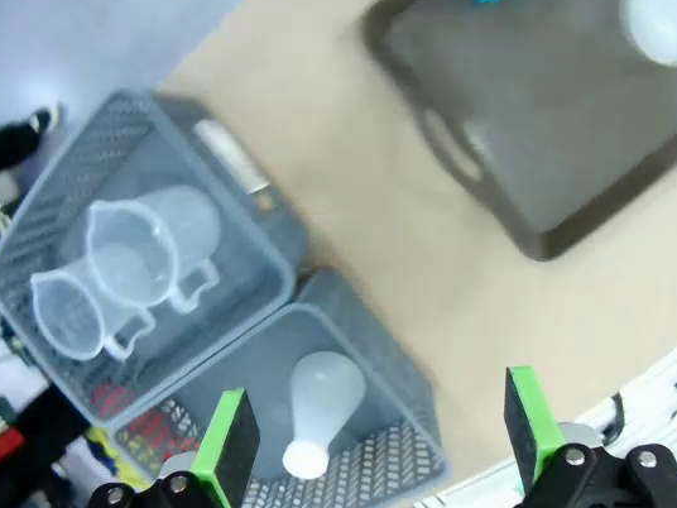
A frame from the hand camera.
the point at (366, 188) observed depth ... 44 cm.
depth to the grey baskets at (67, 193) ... 41 cm.
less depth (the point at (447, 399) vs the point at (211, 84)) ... The point at (211, 84).
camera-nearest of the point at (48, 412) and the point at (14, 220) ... The point at (14, 220).
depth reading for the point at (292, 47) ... 41 cm.
